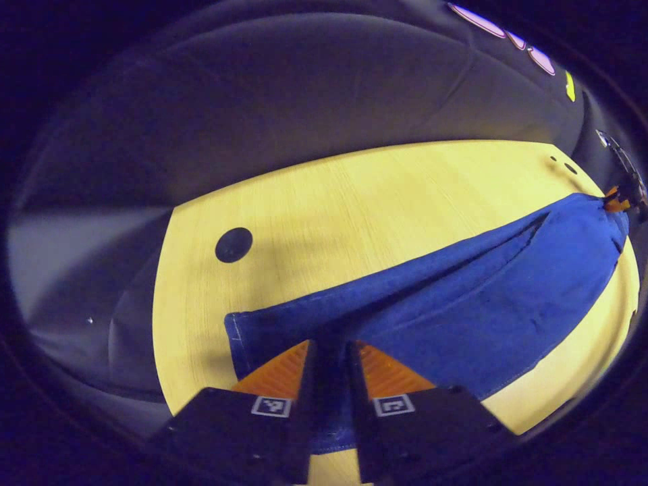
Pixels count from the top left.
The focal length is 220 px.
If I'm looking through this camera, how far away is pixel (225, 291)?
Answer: about 8.6 inches
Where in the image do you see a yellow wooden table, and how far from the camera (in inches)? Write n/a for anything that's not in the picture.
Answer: (368, 196), 10.3 inches
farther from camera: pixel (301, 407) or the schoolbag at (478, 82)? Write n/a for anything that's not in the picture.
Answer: n/a
